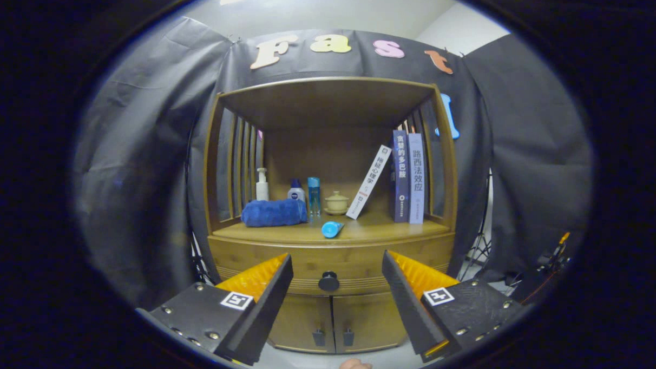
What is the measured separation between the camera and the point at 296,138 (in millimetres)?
688

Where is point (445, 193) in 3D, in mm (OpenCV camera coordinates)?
(259, 22, 331)

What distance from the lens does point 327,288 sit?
0.875 feet

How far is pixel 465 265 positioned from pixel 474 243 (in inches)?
9.69

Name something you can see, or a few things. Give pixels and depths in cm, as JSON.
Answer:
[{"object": "wooden cabinet", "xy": [224, 257], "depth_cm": 30.8}, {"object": "countertop", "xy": [387, 229], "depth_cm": 37.0}]

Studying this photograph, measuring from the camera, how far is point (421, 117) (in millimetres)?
424

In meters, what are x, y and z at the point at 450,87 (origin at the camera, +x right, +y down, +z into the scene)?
(0.718, -0.682, 0.712)

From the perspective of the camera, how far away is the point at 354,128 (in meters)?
0.681

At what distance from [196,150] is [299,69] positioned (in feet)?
2.196

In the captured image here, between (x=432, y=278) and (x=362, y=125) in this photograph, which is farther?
(x=362, y=125)

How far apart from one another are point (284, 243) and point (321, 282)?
11.1 centimetres

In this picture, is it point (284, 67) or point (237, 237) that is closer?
point (237, 237)

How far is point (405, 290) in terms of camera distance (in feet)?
0.255

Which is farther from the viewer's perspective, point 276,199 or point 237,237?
point 276,199

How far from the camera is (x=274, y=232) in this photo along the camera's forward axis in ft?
1.237

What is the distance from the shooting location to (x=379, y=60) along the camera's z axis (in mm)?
716

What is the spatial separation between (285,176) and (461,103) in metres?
1.067

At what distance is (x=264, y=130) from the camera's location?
656mm
